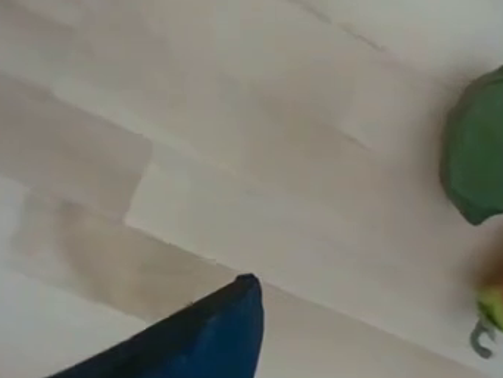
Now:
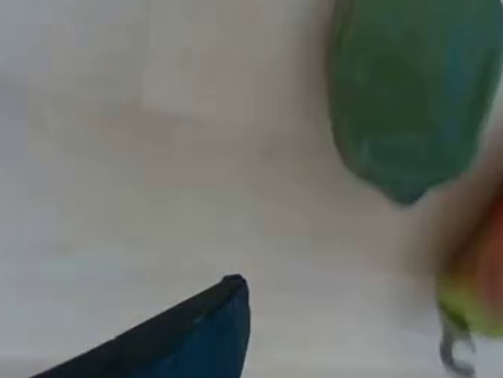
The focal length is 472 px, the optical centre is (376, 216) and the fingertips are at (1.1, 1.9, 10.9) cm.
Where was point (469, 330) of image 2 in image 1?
[494, 323]
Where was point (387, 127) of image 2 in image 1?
[474, 170]
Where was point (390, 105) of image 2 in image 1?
[479, 157]
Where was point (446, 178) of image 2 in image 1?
[502, 212]
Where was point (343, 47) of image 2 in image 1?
[461, 120]
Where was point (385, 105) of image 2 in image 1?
[477, 157]
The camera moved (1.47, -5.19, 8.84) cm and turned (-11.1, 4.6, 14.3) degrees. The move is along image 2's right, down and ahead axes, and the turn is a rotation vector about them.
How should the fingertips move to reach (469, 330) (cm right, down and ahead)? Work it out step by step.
Same point in image 1: (494, 323)
Lens distortion: small
Corrected for the turn = (494, 323) rotated by (11.1, -4.6, -14.3) degrees = (464, 203)
Shift in y = 203 - 330 = -127 px
Pixels from centre = 203 - 216 = -13 px
Depth = (focal length * move down - pixels from centre * move ahead) / shift = (472 * (-5.19) - (-13) * 8.84) / (-127) = (-2449.68 - (-114.92)) / (-127) = -2334.76 / (-127) = 18.4 cm
Right of the camera = (x - centre x) * depth / focal length = (469 - 376) * 18.4 / 472 = 3.6 cm
Down from the camera = (y - centre y) * depth / focal length = (330 - 216) * 18.4 / 472 = 4.4 cm
Offset = (right, down, depth) - fingertips = (3.6, 4.4, 18.4) - (1.1, 1.9, 10.9) = (2.5, 2.5, 7.5) cm
Between the fingers? no
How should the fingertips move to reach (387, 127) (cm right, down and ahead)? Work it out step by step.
Same point in image 1: (474, 170)
Lens distortion: small
Corrected for the turn = (474, 170) rotated by (11.1, -4.6, -14.3) degrees = (412, 58)
Shift in y = 58 - 127 = -69 px
Pixels from centre = 58 - 216 = -158 px
Depth = (focal length * move down - pixels from centre * move ahead) / shift = (472 * (-5.19) - (-158) * 8.84) / (-69) = (-2449.68 - (-1396.72)) / (-69) = -1052.96 / (-69) = 15.3 cm
Right of the camera = (x - centre x) * depth / focal length = (387 - 376) * 15.3 / 472 = 0.4 cm
Down from the camera = (y - centre y) * depth / focal length = (127 - 216) * 15.3 / 472 = -2.9 cm
Offset = (right, down, depth) - fingertips = (0.4, -2.9, 15.3) - (1.1, 1.9, 10.9) = (-0.7, -4.8, 4.4) cm
Between the fingers? no
